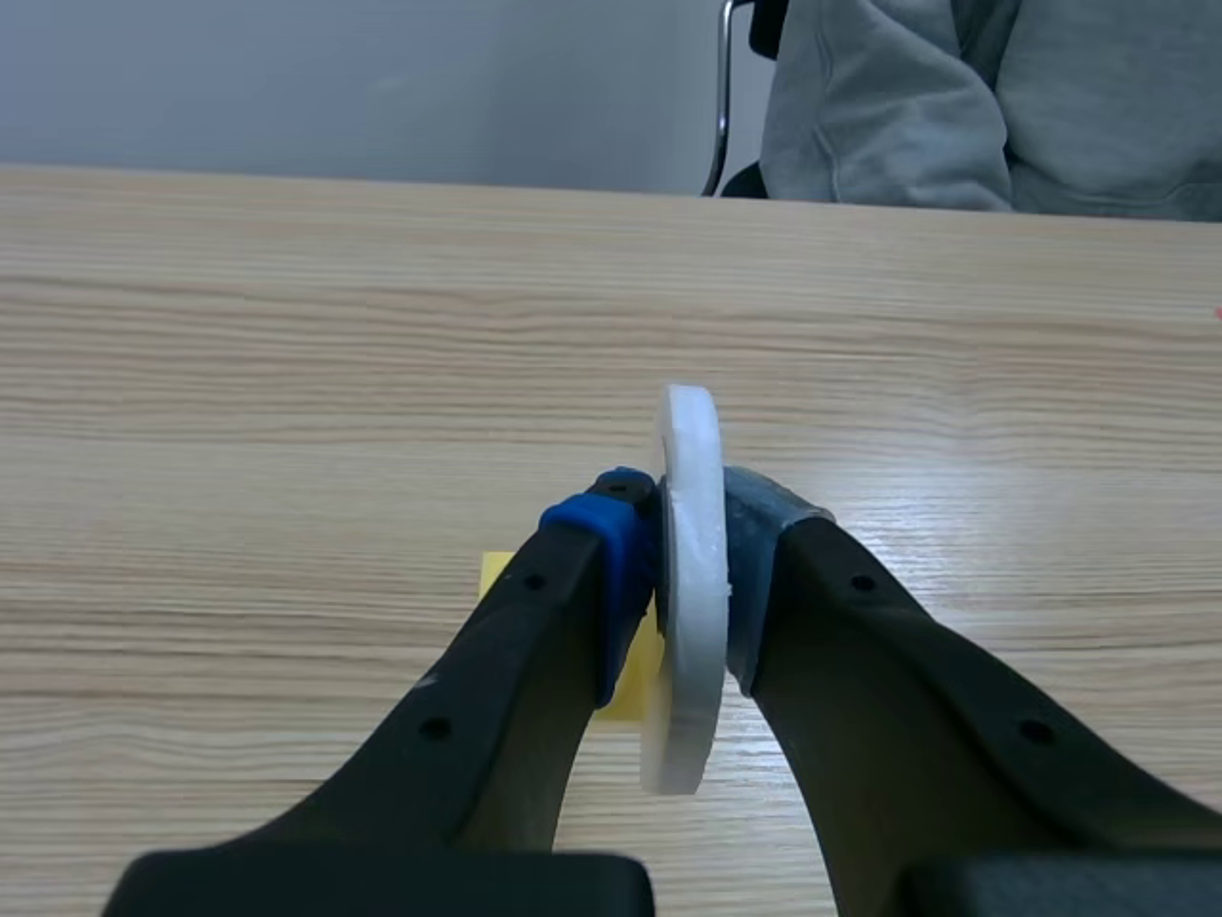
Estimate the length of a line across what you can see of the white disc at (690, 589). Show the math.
Real span: about 6.0 cm
Opposite edges: (679, 793), (702, 388)
Apparent span = sqrt((702 - 679)^2 + (793 - 388)^2) = 406 px
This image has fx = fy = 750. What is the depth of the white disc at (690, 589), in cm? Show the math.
Depth = focal length * real span / apparent span = 750 * 6.0 / 406 = 11.1 cm
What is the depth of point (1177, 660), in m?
0.22
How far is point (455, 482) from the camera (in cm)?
24.5
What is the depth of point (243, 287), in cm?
29.1
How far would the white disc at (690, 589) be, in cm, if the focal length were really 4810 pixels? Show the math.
Depth = focal length * real span / apparent span = 4810 * 6.0 / 406 = 71.1 cm
